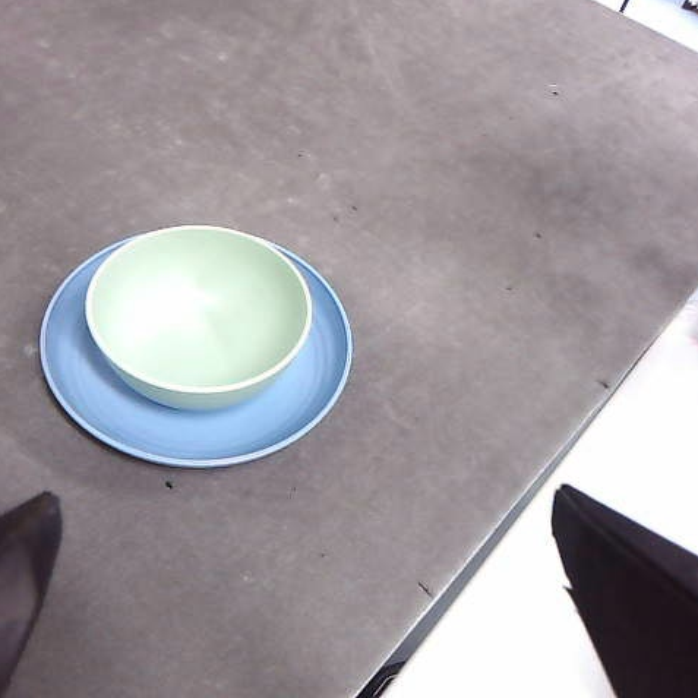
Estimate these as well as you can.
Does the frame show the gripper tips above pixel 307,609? yes
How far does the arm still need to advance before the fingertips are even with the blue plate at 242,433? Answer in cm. 26.7
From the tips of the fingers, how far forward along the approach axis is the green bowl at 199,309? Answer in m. 0.346
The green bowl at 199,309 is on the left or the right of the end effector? left
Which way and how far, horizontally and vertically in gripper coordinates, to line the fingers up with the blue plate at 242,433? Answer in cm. 4.3 left; 12.6 down
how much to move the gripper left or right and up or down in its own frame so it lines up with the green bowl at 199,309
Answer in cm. 7.9 left; 6.8 down
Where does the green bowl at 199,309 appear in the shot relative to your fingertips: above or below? above
